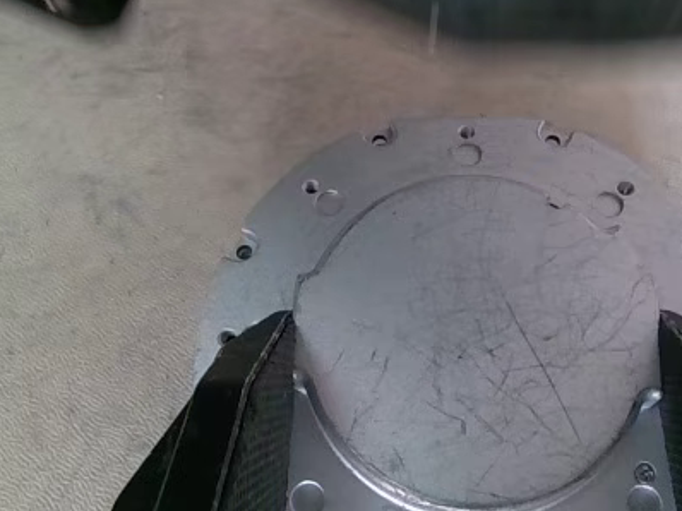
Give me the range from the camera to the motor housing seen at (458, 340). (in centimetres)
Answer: approx. 10.2 centimetres
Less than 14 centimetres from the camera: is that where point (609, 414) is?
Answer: yep
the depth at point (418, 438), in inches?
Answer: approx. 3.8 inches
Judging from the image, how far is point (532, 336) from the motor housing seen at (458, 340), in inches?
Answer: approx. 0.4 inches
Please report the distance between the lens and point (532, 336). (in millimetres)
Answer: approx. 101 millimetres
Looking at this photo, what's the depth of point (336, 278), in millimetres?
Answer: approx. 108 millimetres
